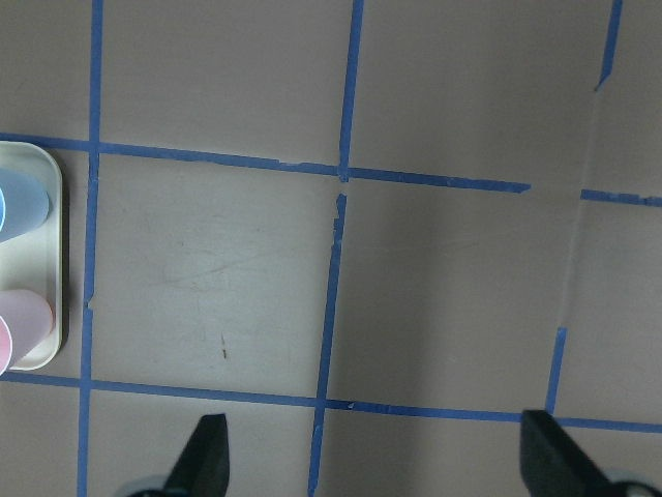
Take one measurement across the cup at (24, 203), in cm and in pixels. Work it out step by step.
Real size ≈ 5.4 cm
Edge pixels: (24, 174), (24, 232)
Size in pixels = 232 - 174 = 58 px
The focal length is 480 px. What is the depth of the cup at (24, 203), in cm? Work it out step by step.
Distance from the camera = focal length × real size / size in pixels = 480 × 5.4 / 58 = 44.7 cm
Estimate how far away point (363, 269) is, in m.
0.483
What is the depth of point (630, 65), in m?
0.459
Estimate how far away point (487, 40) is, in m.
0.453
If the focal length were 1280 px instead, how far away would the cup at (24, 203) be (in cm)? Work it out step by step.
Distance from the camera = focal length × real size / size in pixels = 1280 × 5.4 / 58 = 119.2 cm
